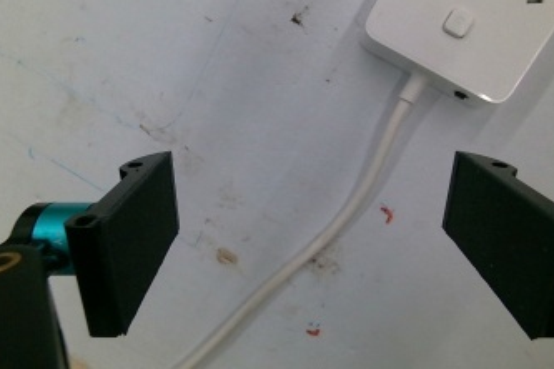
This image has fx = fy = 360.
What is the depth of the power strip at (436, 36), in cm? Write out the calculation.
True size ≈ 9.0 cm
Edge pixels: (368, 36), (549, 36)
Size in the image = 549 − 368 = 181 px
Distance = focal length × true size / size in the image = 360 × 9.0 / 181 = 17.9 cm
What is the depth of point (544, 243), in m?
0.071
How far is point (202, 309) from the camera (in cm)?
25.7
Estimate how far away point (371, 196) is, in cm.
23.0
